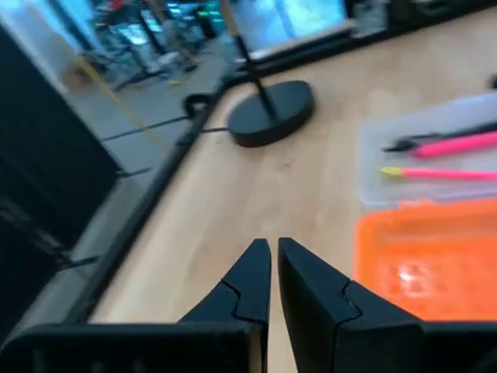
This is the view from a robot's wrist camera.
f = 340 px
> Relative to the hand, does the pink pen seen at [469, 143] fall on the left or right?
Right
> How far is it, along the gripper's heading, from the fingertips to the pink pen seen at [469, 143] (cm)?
23.2 centimetres
